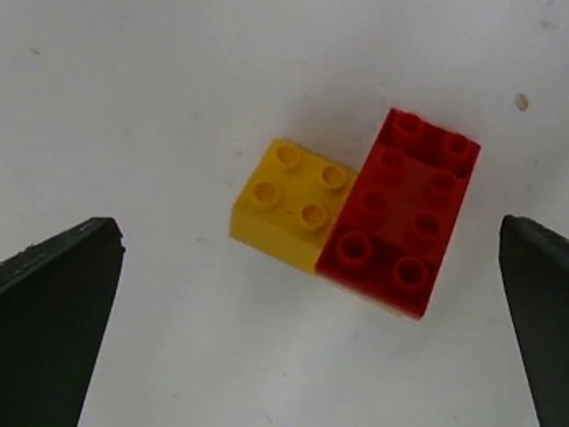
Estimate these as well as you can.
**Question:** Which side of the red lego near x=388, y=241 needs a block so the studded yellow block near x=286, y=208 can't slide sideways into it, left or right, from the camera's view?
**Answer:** left

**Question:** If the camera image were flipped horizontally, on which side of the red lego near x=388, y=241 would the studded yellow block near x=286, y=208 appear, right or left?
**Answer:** right

